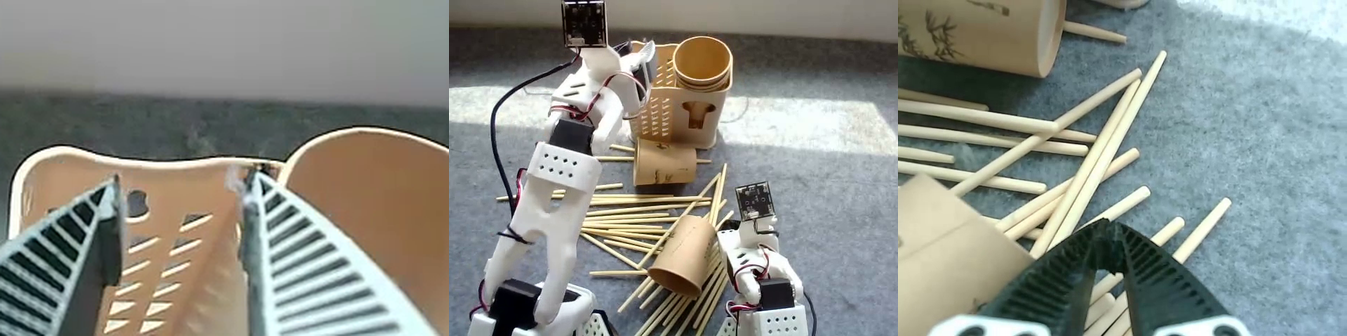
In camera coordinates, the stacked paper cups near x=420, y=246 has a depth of 23.2 cm.
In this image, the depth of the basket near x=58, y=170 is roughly 20.2 cm.
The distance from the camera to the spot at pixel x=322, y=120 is 48.9 cm.
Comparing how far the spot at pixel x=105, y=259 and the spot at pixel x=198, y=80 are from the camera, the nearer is the spot at pixel x=105, y=259.
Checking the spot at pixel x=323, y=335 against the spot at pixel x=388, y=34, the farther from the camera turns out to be the spot at pixel x=388, y=34.
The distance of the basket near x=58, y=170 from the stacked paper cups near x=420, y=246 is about 12.1 cm.
